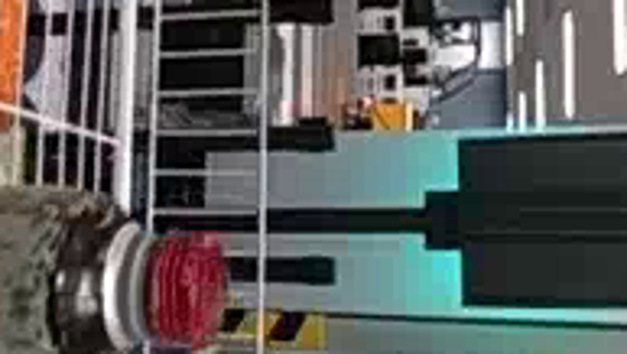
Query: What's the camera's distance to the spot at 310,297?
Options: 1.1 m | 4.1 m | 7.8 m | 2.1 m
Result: 2.1 m
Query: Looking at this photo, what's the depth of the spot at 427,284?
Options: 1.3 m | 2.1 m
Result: 2.1 m
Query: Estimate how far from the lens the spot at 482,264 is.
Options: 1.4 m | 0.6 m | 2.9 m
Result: 1.4 m
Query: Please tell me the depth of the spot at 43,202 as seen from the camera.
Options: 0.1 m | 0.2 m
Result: 0.2 m
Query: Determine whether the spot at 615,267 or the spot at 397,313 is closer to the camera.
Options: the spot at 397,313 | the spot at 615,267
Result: the spot at 615,267
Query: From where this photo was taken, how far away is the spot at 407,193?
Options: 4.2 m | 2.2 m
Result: 2.2 m
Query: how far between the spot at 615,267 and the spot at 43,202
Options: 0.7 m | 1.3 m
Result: 1.3 m
